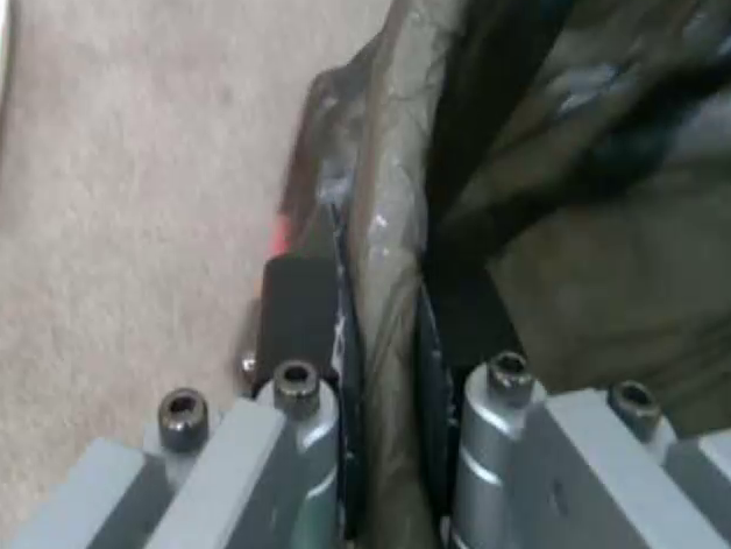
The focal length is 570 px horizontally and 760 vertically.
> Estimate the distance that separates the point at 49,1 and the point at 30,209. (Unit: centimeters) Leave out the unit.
13.1
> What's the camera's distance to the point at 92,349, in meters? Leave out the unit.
0.325
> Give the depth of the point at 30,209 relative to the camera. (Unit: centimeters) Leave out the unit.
33.8
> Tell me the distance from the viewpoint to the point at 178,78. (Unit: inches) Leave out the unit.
15.7
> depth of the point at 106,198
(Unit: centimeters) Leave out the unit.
35.5
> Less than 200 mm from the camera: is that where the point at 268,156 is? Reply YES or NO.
NO
